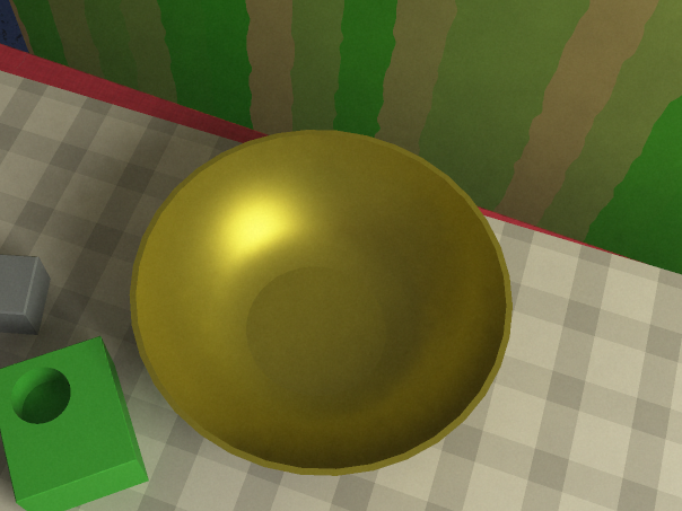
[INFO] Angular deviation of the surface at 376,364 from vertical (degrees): 84
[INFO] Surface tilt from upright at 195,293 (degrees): 46
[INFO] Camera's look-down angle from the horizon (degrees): 62
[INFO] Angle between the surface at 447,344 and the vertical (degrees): 46
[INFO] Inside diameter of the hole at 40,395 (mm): 28
